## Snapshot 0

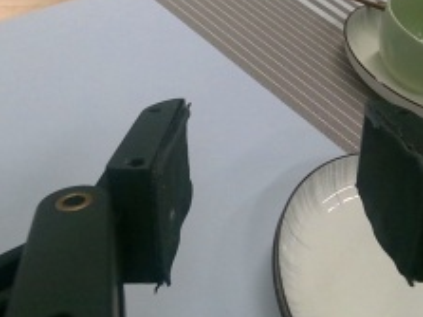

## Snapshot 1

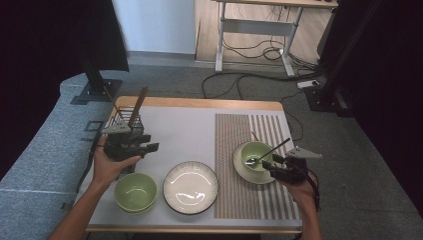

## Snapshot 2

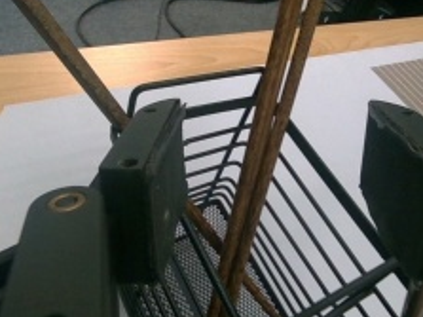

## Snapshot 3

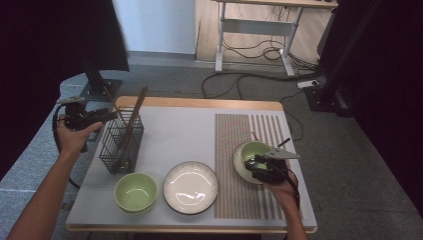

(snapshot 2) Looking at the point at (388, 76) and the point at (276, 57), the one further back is the point at (388, 76).
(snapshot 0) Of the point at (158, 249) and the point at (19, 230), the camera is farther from the point at (19, 230).
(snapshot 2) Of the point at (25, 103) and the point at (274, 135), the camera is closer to the point at (274, 135).
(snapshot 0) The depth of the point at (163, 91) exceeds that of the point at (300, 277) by 11 centimeters.
